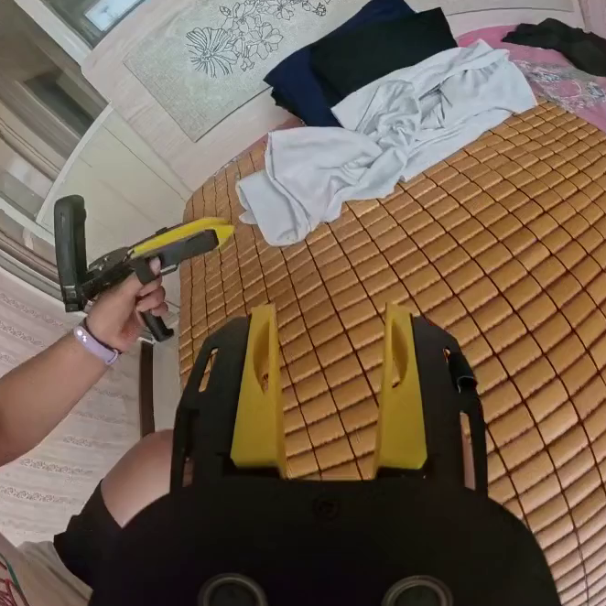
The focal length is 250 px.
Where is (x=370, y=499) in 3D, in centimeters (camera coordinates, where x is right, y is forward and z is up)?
(1.3, 4.3, -4.1)

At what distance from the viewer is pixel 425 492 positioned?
4.2 centimetres

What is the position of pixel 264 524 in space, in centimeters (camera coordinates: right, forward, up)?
(-0.9, 4.0, -4.5)

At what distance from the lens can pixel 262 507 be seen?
44 mm

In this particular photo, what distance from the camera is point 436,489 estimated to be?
4.2cm

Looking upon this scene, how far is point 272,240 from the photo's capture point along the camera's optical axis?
0.48 meters

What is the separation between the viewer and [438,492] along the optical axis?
0.04m

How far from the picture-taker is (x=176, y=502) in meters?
0.04

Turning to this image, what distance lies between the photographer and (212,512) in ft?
0.14

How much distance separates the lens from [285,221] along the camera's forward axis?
0.47m

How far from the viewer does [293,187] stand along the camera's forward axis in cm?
42.4

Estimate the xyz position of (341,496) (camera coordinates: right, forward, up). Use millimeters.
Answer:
(7, 45, -41)
